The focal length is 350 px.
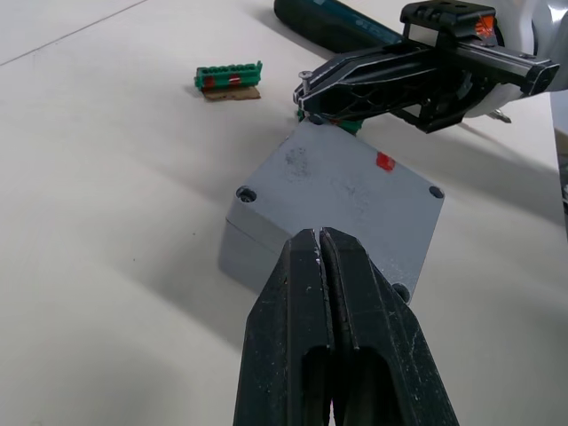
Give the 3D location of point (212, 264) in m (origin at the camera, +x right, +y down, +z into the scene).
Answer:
(-0.035, 0.026, 0.172)

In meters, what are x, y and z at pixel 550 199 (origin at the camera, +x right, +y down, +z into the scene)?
(0.226, -0.011, 0.292)

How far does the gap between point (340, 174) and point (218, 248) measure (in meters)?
0.072

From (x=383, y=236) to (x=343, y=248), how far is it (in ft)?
0.232

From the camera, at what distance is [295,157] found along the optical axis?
15.3 centimetres

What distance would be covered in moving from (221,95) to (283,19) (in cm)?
13.6

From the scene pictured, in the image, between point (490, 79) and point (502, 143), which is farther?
point (502, 143)

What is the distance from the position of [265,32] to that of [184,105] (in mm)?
142

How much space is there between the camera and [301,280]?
2.67 inches

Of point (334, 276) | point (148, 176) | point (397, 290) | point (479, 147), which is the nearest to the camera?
point (334, 276)

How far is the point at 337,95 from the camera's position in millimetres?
160

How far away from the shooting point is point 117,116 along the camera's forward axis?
218 millimetres

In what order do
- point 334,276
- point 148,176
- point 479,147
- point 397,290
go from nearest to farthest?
point 334,276, point 397,290, point 148,176, point 479,147

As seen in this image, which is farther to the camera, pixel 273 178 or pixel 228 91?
pixel 228 91

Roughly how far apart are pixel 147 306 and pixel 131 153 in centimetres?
9.6

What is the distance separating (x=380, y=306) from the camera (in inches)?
2.44

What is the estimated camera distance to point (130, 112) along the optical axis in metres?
0.223

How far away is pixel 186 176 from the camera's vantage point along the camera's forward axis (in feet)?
0.665

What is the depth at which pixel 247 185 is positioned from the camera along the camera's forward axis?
0.442ft

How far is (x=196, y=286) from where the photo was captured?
163mm

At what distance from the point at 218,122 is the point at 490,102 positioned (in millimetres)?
164

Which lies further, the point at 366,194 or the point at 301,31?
the point at 301,31

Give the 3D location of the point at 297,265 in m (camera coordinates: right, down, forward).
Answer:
(0.003, 0.011, 0.072)
